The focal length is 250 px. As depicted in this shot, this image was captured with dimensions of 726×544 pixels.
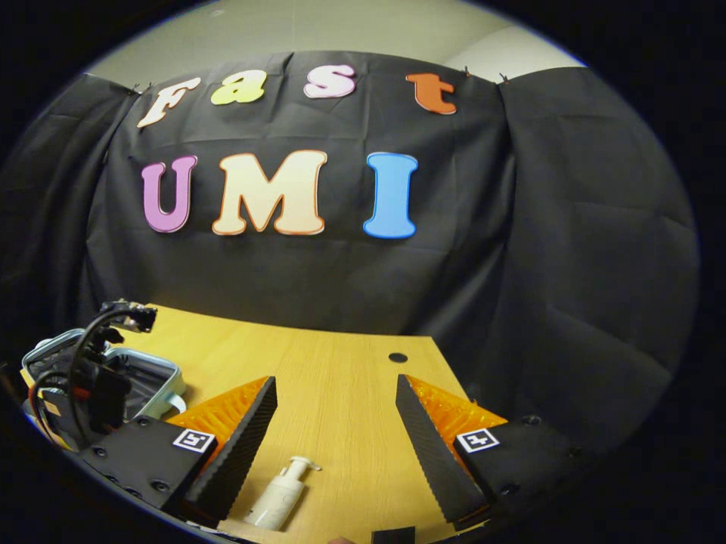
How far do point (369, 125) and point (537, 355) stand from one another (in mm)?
1027

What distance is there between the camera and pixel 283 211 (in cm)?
71.9

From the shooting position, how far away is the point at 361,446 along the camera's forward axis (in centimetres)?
30.4

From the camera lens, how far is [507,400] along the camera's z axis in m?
0.666

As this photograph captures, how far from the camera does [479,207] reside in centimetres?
74.8

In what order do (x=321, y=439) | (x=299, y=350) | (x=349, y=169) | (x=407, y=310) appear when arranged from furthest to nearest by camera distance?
1. (x=407, y=310)
2. (x=349, y=169)
3. (x=299, y=350)
4. (x=321, y=439)

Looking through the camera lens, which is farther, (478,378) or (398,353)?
(478,378)

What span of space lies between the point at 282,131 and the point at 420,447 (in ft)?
3.006

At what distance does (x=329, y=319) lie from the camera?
803mm

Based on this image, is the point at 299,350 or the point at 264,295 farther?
the point at 264,295

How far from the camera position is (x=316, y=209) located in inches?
28.74

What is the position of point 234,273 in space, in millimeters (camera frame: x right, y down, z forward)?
(-432, 2, 739)

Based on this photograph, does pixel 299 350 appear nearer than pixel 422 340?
Yes

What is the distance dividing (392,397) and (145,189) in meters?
1.151

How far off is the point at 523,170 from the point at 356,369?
36.61 inches

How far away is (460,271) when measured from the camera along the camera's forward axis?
2.627 feet

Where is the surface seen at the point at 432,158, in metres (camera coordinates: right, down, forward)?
(0.243, -0.435, 0.721)

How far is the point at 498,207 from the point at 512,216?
0.232 ft

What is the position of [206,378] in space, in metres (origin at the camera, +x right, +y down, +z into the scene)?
(-0.349, 0.275, 0.415)

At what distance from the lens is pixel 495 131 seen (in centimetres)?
69.6

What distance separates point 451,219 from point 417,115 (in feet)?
1.489

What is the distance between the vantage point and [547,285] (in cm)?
60.9

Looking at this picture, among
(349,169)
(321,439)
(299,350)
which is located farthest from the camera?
(349,169)
